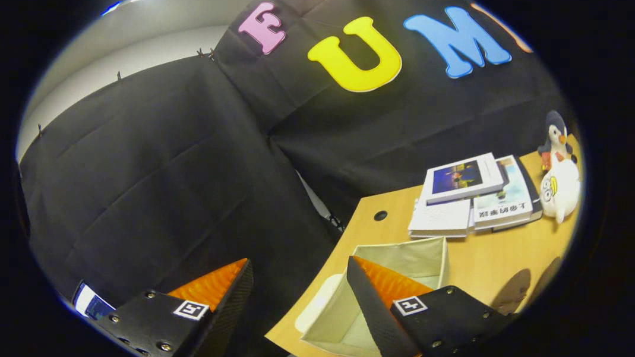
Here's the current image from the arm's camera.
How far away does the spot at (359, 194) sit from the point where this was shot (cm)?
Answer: The camera is 97.4 centimeters from the spot at (359, 194).
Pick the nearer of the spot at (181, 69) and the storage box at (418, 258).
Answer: That would be the storage box at (418, 258).
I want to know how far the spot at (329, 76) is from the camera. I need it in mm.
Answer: The camera is 704 millimeters from the spot at (329, 76).
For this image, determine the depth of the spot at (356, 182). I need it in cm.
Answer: The camera is 93.0 centimeters from the spot at (356, 182).
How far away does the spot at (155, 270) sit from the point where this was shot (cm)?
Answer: I'd estimate 45.8 centimeters.
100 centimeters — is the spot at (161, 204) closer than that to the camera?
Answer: Yes
